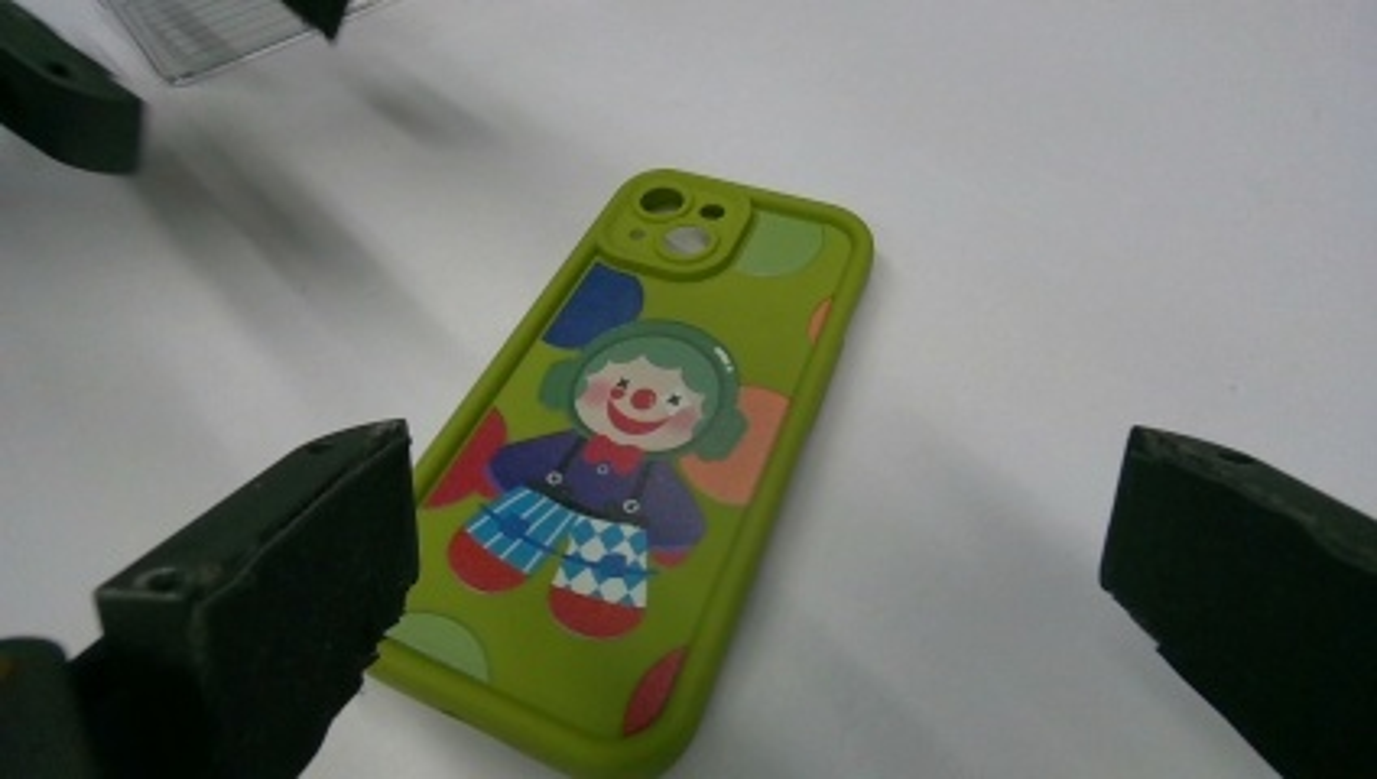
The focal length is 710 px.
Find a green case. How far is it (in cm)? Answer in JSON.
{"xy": [605, 465], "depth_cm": 15.3}
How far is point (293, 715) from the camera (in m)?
0.063
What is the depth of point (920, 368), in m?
0.177
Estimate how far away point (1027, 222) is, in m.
0.206
